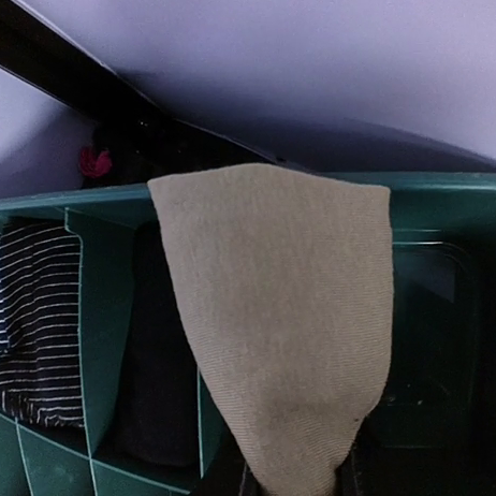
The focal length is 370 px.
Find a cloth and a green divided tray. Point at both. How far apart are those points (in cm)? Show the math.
Cloth: pixel (278, 253), depth ~ 7.1 cm
Green divided tray: pixel (473, 412), depth ~ 15.4 cm
Offset in the image plane ~ 12.4 cm
Depth offset = 15.4 - 7.1 = 8.3 cm
Total distance = sqrt(offset in the image plane**2 + depth offset**2) = sqrt(12.4**2 + 8.3**2) = 14.9 cm
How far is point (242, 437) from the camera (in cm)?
6.5
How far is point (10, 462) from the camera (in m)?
0.163
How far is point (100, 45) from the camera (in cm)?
15.6
